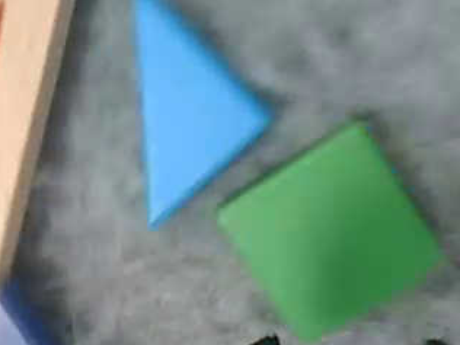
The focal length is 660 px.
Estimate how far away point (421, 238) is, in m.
0.138
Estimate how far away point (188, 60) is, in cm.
12.5
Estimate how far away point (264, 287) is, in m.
0.142
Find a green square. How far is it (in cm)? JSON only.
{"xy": [331, 229], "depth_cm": 13.8}
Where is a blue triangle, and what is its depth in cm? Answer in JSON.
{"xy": [189, 95], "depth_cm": 12.6}
